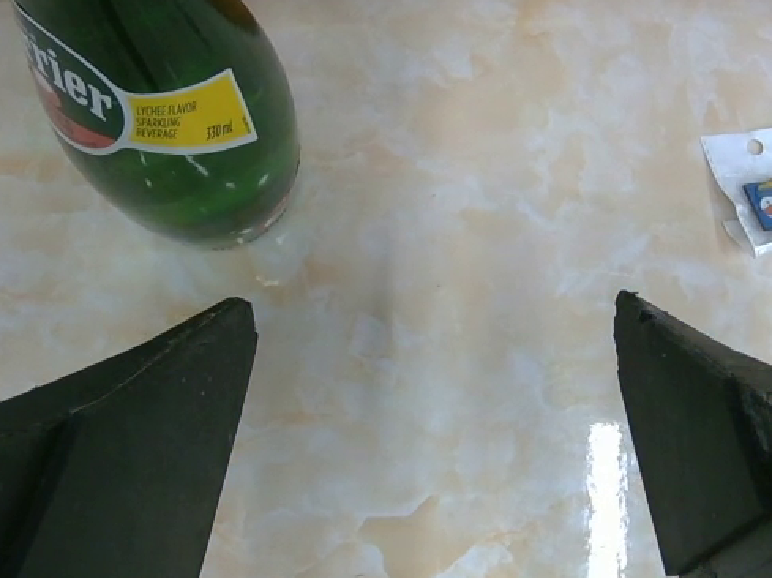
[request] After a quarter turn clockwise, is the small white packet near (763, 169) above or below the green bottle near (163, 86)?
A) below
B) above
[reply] A)
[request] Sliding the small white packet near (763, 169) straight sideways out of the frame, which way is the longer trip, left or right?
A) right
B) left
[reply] B)
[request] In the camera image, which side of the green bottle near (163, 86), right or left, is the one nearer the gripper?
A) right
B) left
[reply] A)
